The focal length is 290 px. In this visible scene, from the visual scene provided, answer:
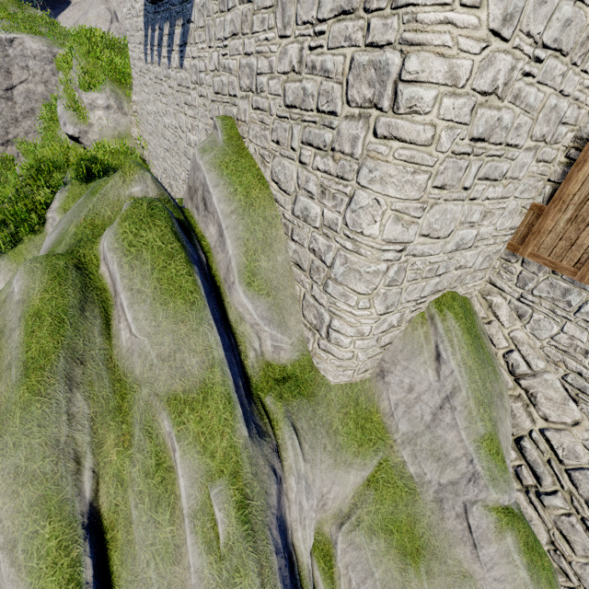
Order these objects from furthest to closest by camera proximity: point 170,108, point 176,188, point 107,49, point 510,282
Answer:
point 107,49, point 176,188, point 170,108, point 510,282

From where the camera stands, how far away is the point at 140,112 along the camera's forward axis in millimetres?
16172

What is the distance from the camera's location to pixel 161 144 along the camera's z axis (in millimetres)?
13383

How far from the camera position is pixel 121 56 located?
847 inches

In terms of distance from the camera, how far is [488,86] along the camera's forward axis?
3.33m

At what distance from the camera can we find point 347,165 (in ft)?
13.5

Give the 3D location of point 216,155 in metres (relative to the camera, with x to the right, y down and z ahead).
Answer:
(-1.67, -3.00, 6.33)

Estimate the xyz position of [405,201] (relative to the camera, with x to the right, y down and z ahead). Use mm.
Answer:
(1446, -1218, 3840)

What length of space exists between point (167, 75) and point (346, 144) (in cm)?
1019

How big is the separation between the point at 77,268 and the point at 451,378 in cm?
672

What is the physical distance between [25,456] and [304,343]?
14.1 ft

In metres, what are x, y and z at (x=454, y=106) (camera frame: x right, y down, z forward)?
(1.78, -2.10, 3.28)

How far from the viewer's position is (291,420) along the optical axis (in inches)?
204

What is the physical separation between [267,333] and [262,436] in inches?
71.9

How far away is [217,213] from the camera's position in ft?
19.5

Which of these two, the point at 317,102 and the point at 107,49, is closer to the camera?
the point at 317,102

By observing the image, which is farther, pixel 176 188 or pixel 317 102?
pixel 176 188

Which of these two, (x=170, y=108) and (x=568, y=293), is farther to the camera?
(x=170, y=108)

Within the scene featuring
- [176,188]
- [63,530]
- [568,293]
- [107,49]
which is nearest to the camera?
[63,530]

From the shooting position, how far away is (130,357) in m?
4.39

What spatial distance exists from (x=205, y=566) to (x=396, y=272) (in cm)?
461

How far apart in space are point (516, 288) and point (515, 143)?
3.26 m

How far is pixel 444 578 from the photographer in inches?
196
